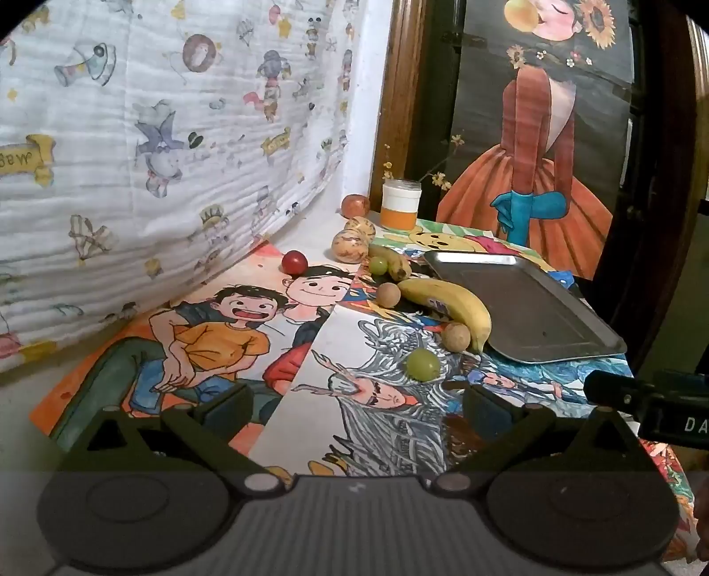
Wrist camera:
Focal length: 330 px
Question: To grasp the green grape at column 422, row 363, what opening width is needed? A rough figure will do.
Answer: approximately 3cm

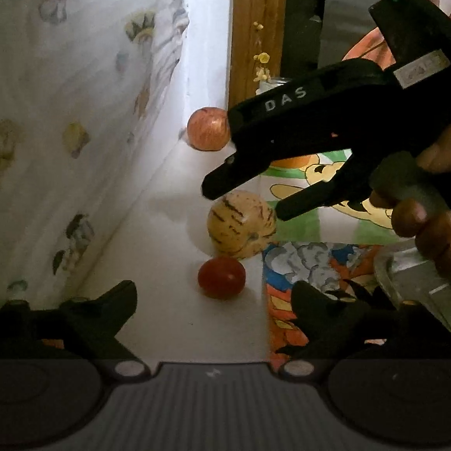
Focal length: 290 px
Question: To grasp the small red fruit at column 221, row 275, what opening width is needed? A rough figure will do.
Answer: approximately 3cm

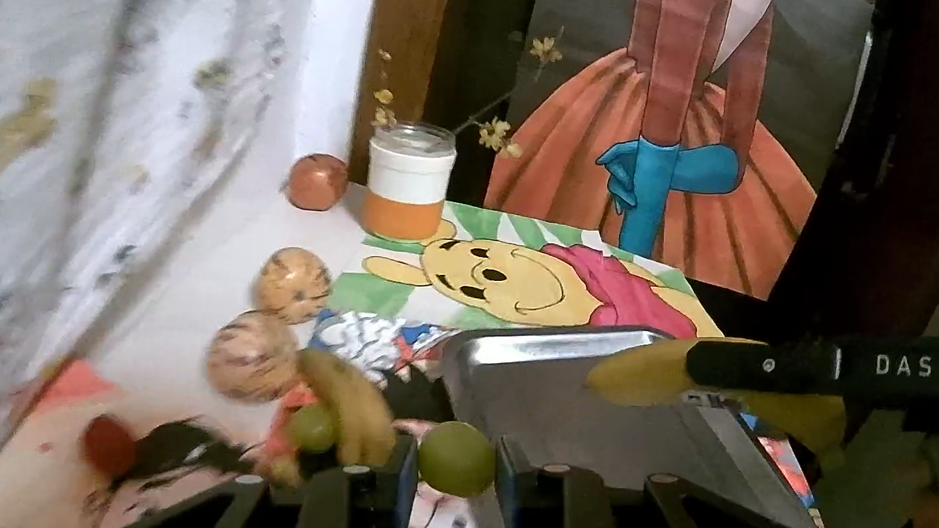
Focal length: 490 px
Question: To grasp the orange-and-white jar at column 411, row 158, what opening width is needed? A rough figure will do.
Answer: approximately 8cm

